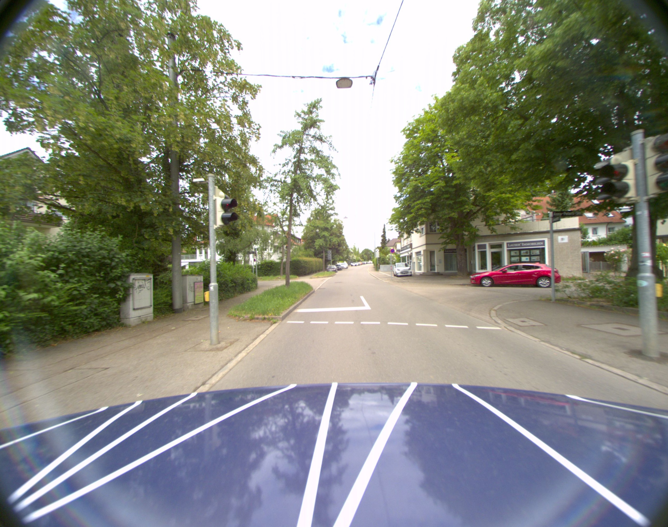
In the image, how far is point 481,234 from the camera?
19295mm

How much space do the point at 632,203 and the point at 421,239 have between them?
2350 cm

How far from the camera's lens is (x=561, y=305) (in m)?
8.15

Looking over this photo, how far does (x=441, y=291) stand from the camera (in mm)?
14952

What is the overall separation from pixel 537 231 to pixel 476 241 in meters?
4.10

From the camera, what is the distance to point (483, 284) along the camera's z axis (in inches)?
573

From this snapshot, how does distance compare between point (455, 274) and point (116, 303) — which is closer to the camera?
point (116, 303)

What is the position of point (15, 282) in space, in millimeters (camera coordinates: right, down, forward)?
(-5667, 297, 4160)

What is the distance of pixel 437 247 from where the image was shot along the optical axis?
80.2 feet

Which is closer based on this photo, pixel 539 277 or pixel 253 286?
pixel 539 277

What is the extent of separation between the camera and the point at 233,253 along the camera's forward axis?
1958 cm

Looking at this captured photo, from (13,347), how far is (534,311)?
13.0m

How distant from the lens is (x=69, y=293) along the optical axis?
5243 mm

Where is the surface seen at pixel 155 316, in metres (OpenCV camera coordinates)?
(-6.02, 1.67, 7.84)

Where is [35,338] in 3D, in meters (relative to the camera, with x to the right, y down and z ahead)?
(-5.96, 1.45, 4.67)

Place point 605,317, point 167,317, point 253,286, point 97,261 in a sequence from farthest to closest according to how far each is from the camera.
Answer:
point 253,286
point 167,317
point 605,317
point 97,261

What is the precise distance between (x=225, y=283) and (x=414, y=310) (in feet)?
31.1

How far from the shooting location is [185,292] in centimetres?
894

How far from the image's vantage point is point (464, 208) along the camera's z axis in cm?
1975

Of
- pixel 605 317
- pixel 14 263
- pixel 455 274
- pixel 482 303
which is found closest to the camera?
pixel 14 263

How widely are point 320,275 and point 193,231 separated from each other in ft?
70.3

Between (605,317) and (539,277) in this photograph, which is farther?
(539,277)

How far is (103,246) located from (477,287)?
1755 centimetres
